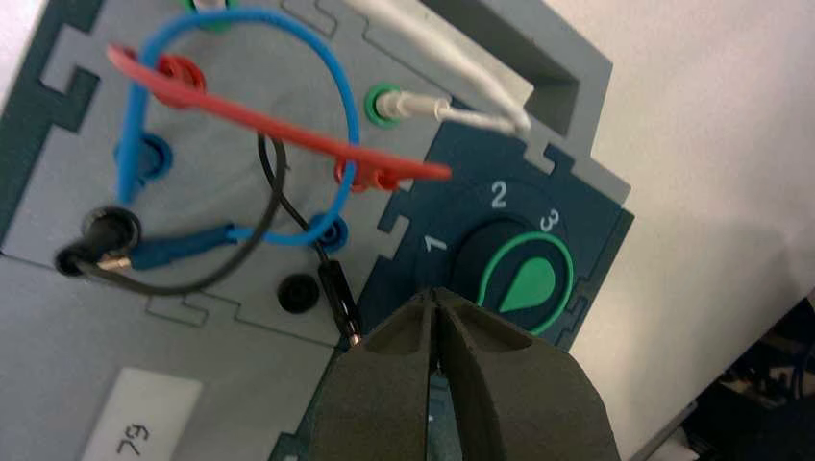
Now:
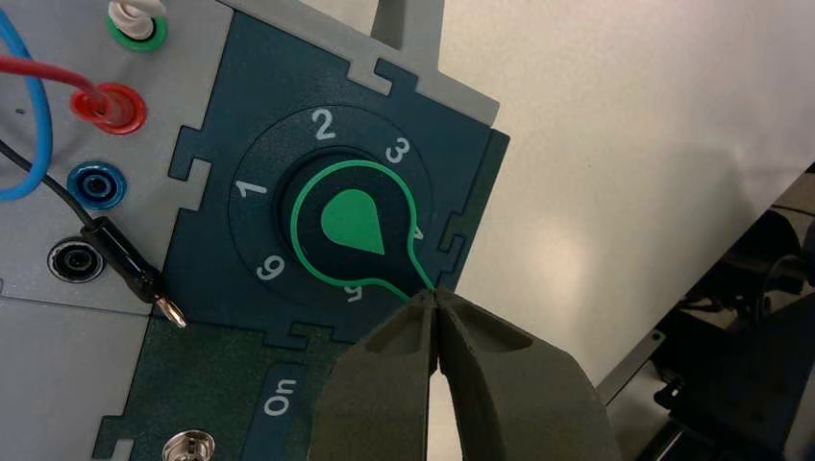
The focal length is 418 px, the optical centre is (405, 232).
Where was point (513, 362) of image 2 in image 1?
on the gripper
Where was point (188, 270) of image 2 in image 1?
[374, 309]
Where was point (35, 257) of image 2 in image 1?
[267, 289]
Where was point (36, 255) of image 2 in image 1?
[268, 287]
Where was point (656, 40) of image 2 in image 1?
[727, 129]
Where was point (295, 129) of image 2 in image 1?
[477, 196]
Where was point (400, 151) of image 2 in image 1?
[551, 221]
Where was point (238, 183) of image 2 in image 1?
[426, 239]
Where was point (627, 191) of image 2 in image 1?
[687, 262]
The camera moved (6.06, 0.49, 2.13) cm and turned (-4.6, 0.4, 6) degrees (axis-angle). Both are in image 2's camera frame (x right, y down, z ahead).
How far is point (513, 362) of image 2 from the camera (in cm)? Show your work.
Match in image 1: it moves with the camera, so can't triangulate
Depth by eye ≈ 8.6 cm
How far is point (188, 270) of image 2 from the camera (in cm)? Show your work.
Match in image 1: (374, 309)
Lens distortion: small
Corrected for the turn = (374, 309) rotated by (4.6, -0.4, -6) degrees = (378, 278)
Shift in x = 378 - 188 = 190 px
Pixels from centre = 378 - 405 = -27 px
Depth = (focal length × move right - pixels from centre × move ahead) / shift = (418 × 6.06 - (-27) × 2.13) / 190 = (2533.08 - (-57.51)) / 190 = 2590.59 / 190 = 13.6 cm
